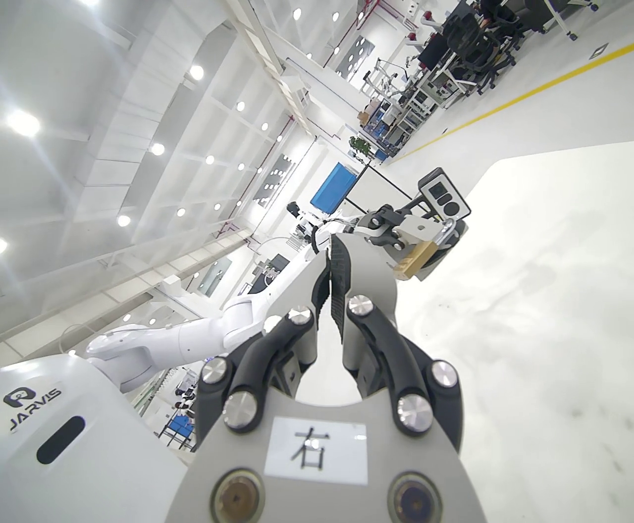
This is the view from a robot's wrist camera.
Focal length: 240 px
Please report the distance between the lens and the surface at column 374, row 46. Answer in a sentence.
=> Along the camera's viewing axis, the surface at column 374, row 46 is 5.629m out.
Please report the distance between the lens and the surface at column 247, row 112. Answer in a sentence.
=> Along the camera's viewing axis, the surface at column 247, row 112 is 4.790m out.
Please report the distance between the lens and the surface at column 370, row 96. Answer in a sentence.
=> Along the camera's viewing axis, the surface at column 370, row 96 is 5.254m out.
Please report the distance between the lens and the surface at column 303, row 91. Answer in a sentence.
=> Along the camera's viewing axis, the surface at column 303, row 91 is 5.365m out.
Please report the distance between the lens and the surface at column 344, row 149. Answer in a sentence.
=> Along the camera's viewing axis, the surface at column 344, row 149 is 6.188m out.
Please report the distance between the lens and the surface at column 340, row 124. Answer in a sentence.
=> Along the camera's viewing axis, the surface at column 340, row 124 is 5.940m out.
